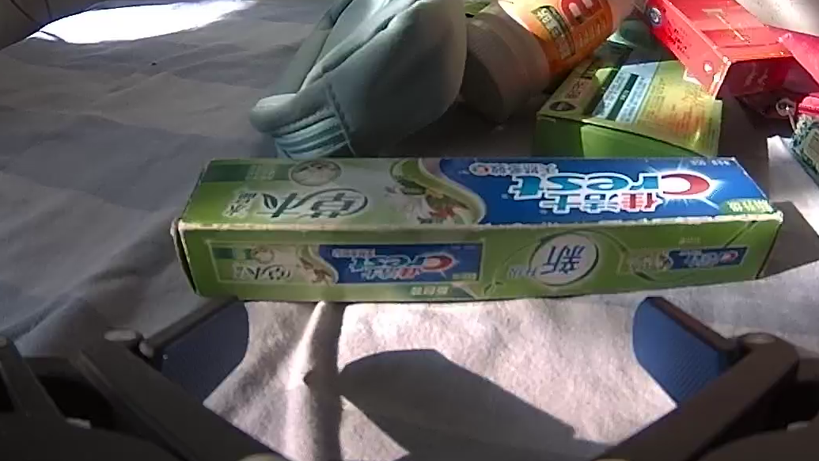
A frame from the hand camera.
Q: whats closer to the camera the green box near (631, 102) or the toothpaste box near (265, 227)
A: The toothpaste box.
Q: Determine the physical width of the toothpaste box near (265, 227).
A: Approximately 0.047 m.
